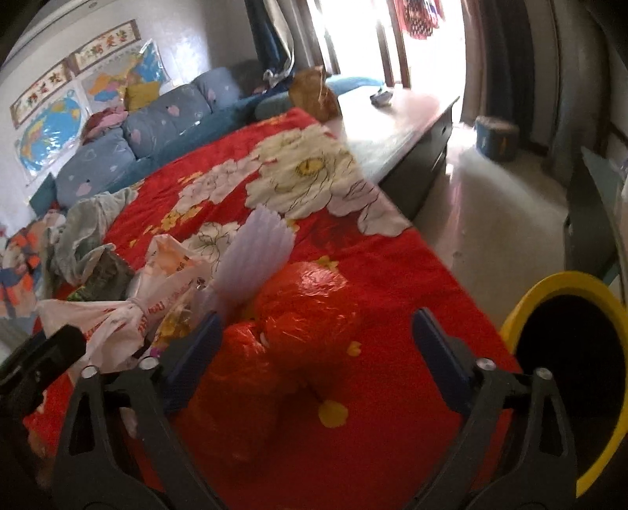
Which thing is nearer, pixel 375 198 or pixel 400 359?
pixel 400 359

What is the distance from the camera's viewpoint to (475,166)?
1200 millimetres

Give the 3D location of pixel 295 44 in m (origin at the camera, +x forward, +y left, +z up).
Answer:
(1.887, 0.198, 2.184)

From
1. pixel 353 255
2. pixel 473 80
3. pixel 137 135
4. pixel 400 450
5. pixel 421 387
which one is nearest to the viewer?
pixel 400 450

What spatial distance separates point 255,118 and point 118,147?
143.3cm

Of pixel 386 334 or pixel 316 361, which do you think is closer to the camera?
pixel 316 361

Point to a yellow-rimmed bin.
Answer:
[565, 290]

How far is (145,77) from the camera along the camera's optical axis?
169.3 cm

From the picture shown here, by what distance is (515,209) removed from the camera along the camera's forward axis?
0.896 metres

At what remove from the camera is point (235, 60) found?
2.381m

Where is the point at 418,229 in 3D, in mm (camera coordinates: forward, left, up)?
(971, -447, 89)

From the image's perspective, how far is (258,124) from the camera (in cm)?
58.2

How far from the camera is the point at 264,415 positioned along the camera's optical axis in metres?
0.101

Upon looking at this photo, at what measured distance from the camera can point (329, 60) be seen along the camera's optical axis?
2.031 m

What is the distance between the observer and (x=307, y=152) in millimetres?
339

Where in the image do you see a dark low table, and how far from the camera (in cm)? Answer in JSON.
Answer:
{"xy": [393, 130], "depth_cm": 73.9}

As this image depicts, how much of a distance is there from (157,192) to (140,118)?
2.270m

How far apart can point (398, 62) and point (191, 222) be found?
94.08 inches

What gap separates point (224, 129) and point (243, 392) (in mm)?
2119

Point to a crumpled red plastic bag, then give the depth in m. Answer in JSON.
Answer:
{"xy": [306, 314], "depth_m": 0.116}
